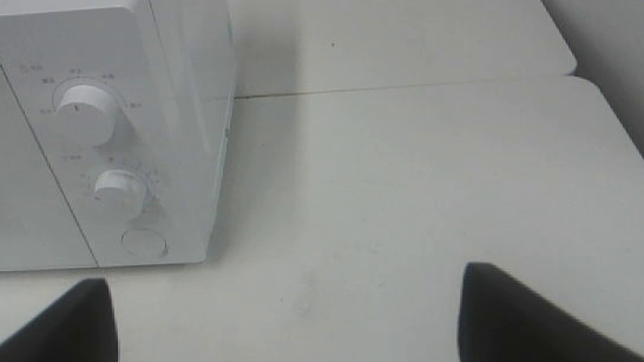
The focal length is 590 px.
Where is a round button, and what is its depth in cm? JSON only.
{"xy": [87, 110], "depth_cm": 36.5}
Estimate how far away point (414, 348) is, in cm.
43.4
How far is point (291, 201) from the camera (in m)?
0.550
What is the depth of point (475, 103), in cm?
63.7
